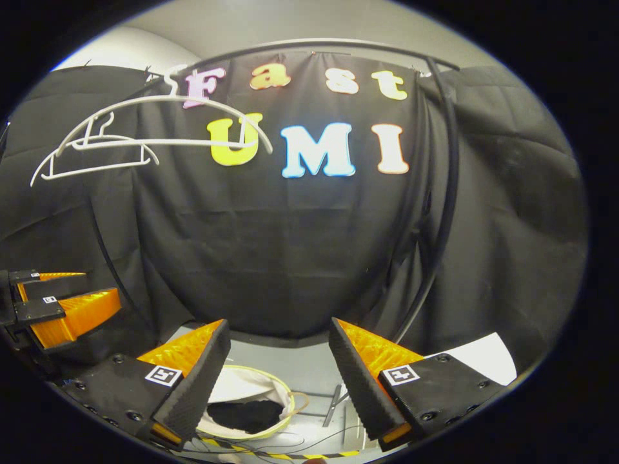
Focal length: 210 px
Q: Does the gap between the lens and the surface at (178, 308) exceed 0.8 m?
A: Yes.
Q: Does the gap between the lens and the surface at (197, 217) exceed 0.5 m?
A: Yes.
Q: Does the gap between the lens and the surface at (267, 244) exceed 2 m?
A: No.
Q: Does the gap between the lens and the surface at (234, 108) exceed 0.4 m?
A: Yes.
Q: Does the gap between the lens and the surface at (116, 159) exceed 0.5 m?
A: Yes.
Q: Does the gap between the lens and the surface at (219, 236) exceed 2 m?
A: No.
